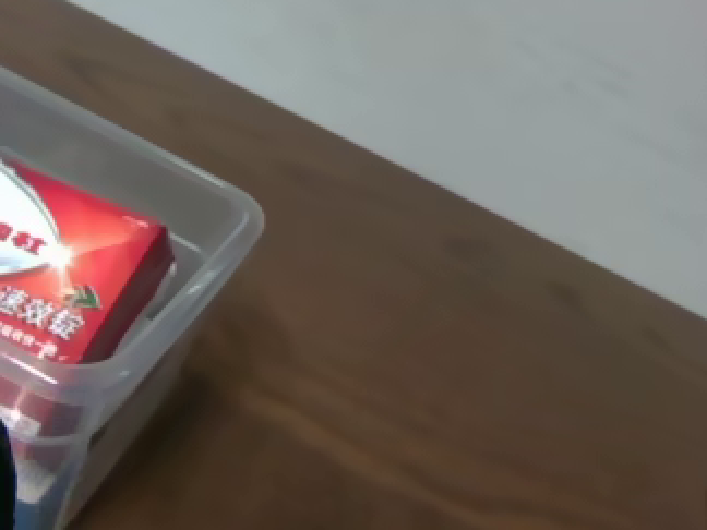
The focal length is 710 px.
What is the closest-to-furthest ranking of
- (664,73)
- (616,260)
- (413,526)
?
(413,526)
(664,73)
(616,260)

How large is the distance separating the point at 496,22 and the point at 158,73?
277mm

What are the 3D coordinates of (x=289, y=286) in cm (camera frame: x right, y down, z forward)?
(-3.8, 1.2, 41.7)

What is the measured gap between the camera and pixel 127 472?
0.282 metres

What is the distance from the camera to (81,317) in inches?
8.85

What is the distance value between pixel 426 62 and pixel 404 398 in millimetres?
306

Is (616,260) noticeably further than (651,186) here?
Yes

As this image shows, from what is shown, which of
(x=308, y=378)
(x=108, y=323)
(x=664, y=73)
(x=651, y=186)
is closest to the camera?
(x=108, y=323)

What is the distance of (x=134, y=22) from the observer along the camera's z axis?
0.625 m

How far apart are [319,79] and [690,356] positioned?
37.3 centimetres

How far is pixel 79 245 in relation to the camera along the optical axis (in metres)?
0.235

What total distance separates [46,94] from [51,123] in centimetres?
1.2

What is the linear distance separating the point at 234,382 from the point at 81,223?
12.9 centimetres

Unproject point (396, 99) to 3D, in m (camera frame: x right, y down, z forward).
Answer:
(0.036, -0.141, 0.592)

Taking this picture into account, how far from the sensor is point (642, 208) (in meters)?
0.579

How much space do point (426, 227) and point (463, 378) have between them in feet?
0.527

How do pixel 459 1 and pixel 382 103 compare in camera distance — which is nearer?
pixel 459 1

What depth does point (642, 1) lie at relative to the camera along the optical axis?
509 millimetres

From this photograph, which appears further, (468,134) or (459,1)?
(468,134)

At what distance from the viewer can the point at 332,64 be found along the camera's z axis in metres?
0.592

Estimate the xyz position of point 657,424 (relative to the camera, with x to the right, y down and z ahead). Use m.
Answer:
(0.193, 0.101, 0.453)

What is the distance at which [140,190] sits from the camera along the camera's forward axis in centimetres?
29.8

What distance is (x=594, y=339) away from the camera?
507 millimetres
